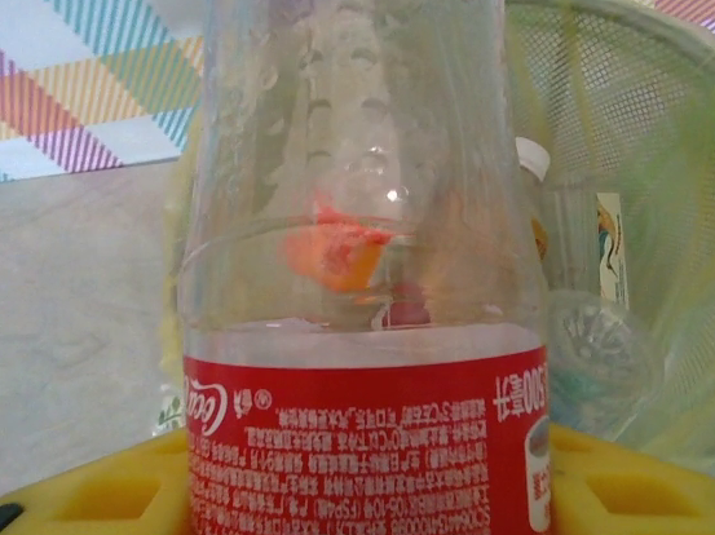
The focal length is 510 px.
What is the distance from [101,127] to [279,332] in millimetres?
638

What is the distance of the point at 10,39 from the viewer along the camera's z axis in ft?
1.58

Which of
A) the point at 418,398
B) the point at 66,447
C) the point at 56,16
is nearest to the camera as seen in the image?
the point at 418,398

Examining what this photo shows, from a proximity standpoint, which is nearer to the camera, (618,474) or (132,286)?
(618,474)

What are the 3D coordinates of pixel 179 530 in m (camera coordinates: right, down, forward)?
(-0.022, 0.032, 0.062)

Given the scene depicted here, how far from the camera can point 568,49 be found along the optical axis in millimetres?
261

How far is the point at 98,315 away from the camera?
1.905 feet

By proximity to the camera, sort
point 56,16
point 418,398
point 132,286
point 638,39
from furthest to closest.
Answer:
point 132,286, point 56,16, point 638,39, point 418,398

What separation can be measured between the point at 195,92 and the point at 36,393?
1.222ft

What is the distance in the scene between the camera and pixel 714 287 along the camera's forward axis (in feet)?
0.75

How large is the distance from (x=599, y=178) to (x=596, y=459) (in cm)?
27.7

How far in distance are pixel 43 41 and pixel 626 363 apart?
56.2cm

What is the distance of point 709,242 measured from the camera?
0.24 m

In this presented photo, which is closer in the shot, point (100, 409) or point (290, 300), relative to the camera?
point (290, 300)

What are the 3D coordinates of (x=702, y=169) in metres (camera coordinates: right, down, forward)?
(0.162, -0.046, 0.233)

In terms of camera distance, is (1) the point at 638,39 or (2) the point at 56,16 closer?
(1) the point at 638,39

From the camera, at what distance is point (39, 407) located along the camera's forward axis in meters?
0.55

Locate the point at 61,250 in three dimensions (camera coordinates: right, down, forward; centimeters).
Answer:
(-36.9, -2.2, 63.4)

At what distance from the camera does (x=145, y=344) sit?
0.55 meters

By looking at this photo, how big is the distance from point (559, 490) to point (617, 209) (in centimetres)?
26.7

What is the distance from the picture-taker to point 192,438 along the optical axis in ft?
0.22

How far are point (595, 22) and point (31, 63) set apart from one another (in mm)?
530

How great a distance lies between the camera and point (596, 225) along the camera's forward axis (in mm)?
283
